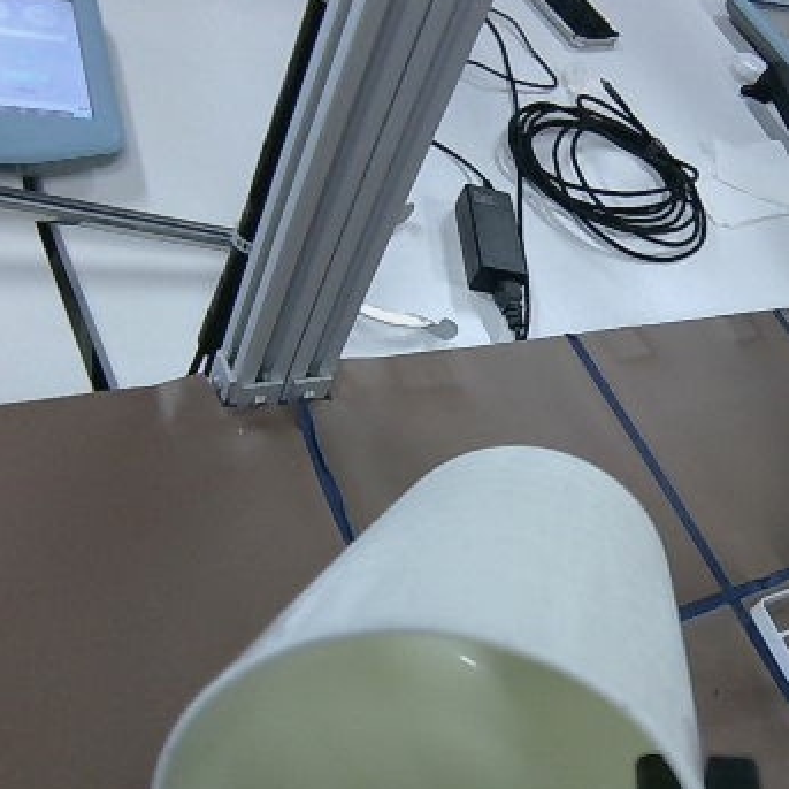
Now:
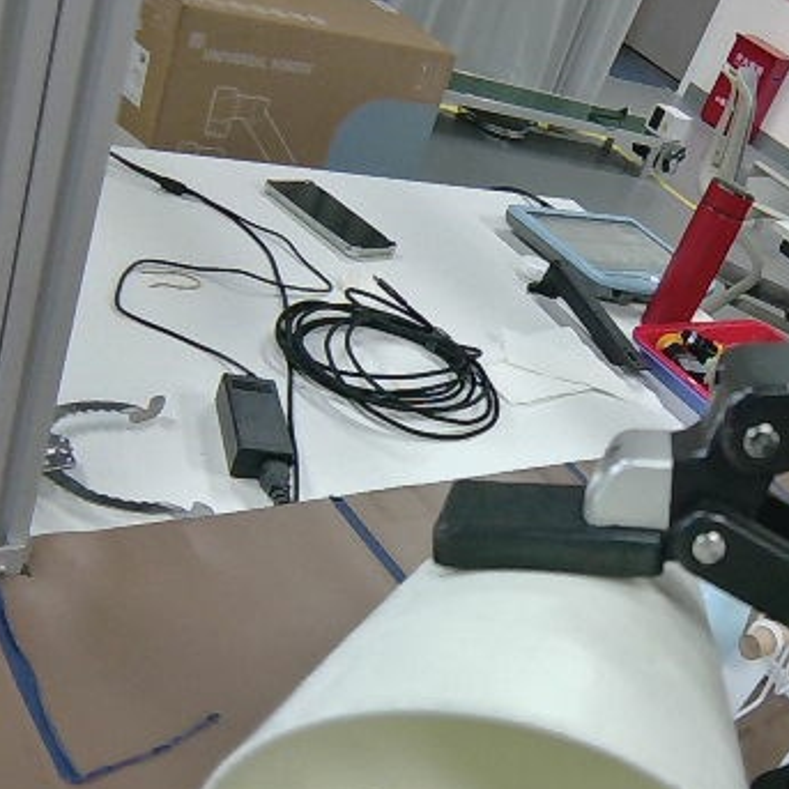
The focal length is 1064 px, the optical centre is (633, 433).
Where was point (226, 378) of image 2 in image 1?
[467, 188]
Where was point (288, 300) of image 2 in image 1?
[518, 97]
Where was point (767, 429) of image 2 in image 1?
moved
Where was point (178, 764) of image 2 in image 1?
hidden
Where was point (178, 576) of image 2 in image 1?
[445, 406]
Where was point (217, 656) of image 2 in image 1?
hidden
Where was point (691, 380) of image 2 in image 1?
out of view
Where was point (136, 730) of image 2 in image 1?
hidden
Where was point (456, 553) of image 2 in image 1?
moved
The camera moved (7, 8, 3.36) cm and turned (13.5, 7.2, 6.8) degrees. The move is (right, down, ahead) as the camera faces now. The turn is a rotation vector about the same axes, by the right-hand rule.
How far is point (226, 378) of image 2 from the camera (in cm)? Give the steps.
Same point in image 1: (467, 188)
Lens distortion: small
With the camera's turn undone = (467, 188) rotated by (-13.5, -7.2, -6.8) degrees = (319, 469)
Disparity in x = 319 - 226 = 93 px
Pixels from centre = 319 - 633 = -314 px
Depth = (focal length * move right - pixels from centre * move ahead) / disparity = (1064 * 7 - (-314) * 3.36) / 93 = (7448 - (-1055.04)) / 93 = 8503.04 / 93 = 91.4 cm
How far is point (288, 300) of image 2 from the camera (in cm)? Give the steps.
Same point in image 1: (518, 97)
Lens distortion: small
With the camera's turn undone = (518, 97) rotated by (-13.5, -7.2, -6.8) degrees = (364, 377)
Disparity in y = 377 - 300 = 77 px
Pixels from centre = 377 - 433 = -56 px
Depth = (focal length * move down - pixels from centre * move ahead) / disparity = (1064 * 8 - (-56) * 3.36) / 77 = (8512 - (-188.16)) / 77 = 8700.16 / 77 = 113.0 cm
